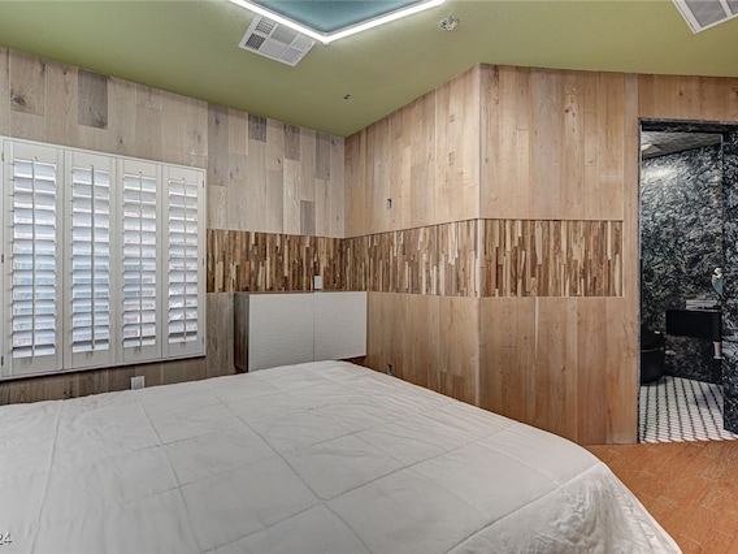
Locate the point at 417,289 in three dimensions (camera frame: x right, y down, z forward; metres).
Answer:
(0.40, 0.10, 3.24)

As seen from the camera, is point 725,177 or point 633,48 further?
point 725,177

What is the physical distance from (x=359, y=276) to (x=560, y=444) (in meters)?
2.76

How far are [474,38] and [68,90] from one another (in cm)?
271

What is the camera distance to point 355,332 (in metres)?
3.68

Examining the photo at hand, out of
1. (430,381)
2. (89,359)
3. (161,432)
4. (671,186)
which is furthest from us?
(671,186)

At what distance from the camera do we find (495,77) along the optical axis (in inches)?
107

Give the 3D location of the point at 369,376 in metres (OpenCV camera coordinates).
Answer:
(0.00, 0.57, 2.20)

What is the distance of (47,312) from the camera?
94.1 inches

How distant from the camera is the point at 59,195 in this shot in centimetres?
243

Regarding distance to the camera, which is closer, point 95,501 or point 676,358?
point 95,501

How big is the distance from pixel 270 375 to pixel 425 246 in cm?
163

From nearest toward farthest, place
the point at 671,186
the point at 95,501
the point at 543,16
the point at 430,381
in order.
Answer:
the point at 95,501, the point at 543,16, the point at 430,381, the point at 671,186

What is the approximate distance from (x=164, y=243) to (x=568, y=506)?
289cm

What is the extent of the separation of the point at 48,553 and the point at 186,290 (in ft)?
7.84

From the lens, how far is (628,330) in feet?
9.41

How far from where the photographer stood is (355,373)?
223cm

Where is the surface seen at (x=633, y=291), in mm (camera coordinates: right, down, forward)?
(1900, 108, 2855)

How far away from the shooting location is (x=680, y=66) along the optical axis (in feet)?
9.12

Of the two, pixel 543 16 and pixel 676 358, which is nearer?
pixel 543 16

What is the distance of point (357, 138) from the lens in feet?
12.8

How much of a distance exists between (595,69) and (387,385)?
8.67 ft

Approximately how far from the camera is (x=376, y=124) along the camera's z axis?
3664mm
